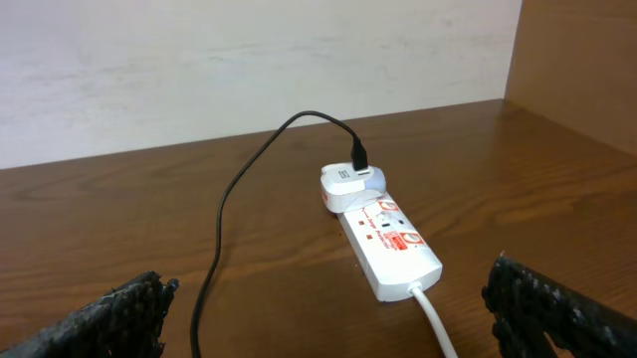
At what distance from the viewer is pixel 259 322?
0.269 metres

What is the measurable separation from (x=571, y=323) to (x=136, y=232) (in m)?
0.415

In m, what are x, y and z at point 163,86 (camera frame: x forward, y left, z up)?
(0.532, 0.251, 0.152)

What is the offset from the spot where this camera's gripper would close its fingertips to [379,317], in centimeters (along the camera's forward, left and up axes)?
(17.2, -5.3, -8.2)

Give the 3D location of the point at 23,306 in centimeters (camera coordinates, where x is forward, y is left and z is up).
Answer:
(29.9, 27.3, -12.1)

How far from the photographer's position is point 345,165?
36.2 centimetres

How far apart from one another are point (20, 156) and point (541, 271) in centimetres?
75.9

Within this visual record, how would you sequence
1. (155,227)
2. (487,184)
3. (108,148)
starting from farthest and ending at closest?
(108,148), (487,184), (155,227)

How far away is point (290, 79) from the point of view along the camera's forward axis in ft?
1.875

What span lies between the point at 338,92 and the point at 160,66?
0.306 meters

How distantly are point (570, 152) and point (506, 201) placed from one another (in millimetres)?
186

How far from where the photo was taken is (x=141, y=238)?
37.2 centimetres

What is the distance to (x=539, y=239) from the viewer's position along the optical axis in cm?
33.3

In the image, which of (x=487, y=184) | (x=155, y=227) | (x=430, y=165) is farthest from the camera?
(x=430, y=165)

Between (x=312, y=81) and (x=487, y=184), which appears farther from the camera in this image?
(x=312, y=81)

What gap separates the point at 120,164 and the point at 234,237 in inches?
11.87

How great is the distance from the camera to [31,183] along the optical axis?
0.497 m

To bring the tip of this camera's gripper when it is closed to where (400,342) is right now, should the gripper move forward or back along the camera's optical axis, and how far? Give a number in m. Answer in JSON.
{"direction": "forward", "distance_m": 0.152}

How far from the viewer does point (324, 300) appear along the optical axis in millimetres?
284

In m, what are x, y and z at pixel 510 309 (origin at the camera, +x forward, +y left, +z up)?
(0.083, -0.050, -0.034)

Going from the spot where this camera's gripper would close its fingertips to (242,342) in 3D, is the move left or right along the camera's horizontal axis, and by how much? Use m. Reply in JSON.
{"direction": "left", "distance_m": 0.058}

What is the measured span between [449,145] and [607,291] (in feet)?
0.948

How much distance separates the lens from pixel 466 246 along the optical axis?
13.02 inches

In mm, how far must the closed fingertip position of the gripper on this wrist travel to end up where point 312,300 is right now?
204

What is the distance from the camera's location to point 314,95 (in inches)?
23.47

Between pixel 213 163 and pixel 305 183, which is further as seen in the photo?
pixel 213 163

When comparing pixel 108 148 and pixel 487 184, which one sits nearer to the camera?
pixel 487 184
